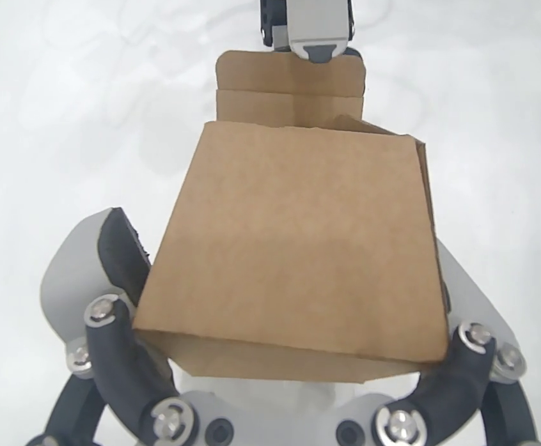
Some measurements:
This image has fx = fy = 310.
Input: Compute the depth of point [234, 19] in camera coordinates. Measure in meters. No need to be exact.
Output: It's roughly 0.25 m from the lens.
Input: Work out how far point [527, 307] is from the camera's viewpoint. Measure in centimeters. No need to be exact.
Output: Roughly 17 cm from the viewpoint.
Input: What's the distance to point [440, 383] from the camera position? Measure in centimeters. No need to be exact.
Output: It's roughly 7 cm from the lens.
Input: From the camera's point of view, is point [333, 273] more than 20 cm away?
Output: no
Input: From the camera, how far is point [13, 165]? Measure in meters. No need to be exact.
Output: Roughly 0.21 m from the viewpoint.
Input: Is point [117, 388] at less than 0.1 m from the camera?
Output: yes
